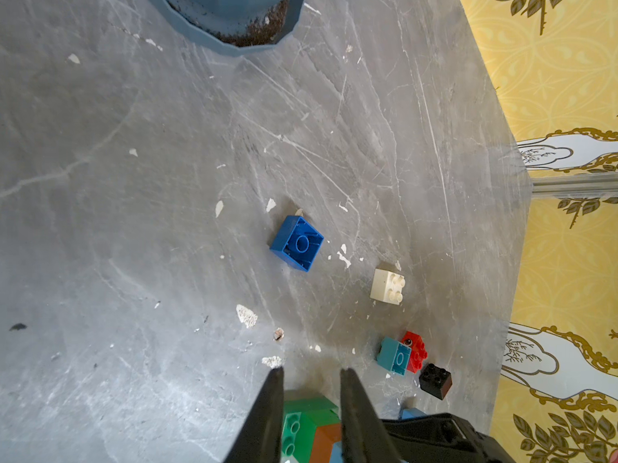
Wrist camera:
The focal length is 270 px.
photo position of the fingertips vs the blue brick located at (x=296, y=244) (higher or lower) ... lower
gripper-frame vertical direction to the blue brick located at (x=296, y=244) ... down
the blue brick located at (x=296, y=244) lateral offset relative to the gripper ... 0.9 cm left
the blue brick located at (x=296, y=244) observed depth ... 22.5 cm
